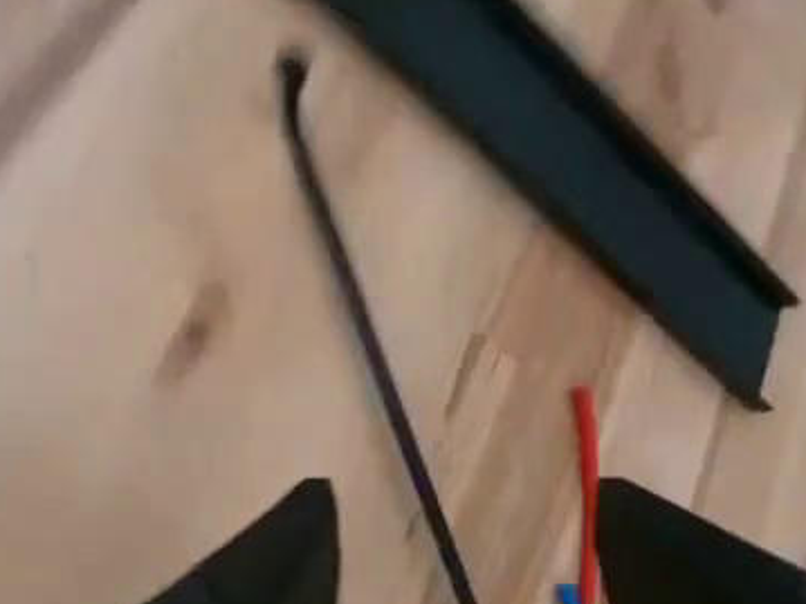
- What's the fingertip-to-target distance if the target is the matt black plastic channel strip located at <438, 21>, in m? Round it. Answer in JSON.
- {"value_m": 0.15}
